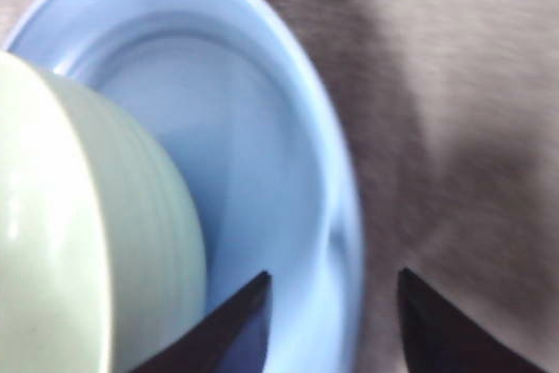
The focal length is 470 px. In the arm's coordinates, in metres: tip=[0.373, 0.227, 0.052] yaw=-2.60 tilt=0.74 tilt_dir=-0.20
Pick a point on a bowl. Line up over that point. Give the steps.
Bowl: at (88, 299)
Spot straight below the gripper: (361, 281)
Error right in the picture ≈ -0.104 m
Error up in the picture ≈ -0.012 m
Picture right, in the arm's axes = (cos(yaw), sin(yaw)) = (cos(-2.60), sin(-2.60)) = (-0.857, -0.516)
Picture up, in the arm's axes = (-sin(yaw), cos(yaw)) = (0.516, -0.857)
Move = error right × picture right + error up × picture up = -0.104 × (-0.857, -0.516) + (-0.012) × (0.516, -0.857) = (0.083, 0.064) m
New position = tip + move = (0.373, 0.227) + (0.083, 0.064) = (0.456, 0.291) m
Length of the move = √(0.083² + 0.064²) = 0.105 m
Already lined up (within 0.02 m)? 0.105 ≥ 0.02, so no
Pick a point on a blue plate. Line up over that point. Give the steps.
Blue plate: at (161, 31)
Spot straight below the gripper: (361, 281)
Error right in the picture ≈ -0.083 m
Error up in the picture ≈ 0.089 m
Picture right, in the arm's axes = (cos(yaw), sin(yaw)) = (cos(-2.60), sin(-2.60)) = (-0.857, -0.516)
Picture up, in the arm's axes = (-sin(yaw), cos(yaw)) = (0.516, -0.857)
Move = error right × picture right + error up × picture up = -0.083 × (-0.857, -0.516) + 0.089 × (0.516, -0.857) = (0.117, -0.033) m
New position = tip + move = (0.373, 0.227) + (0.117, -0.033) = (0.490, 0.194) m
Length of the move = √(0.117² + (-0.033)²) = 0.122 m
Already lined up (within 0.02 m)? 0.122 ≥ 0.02, so no
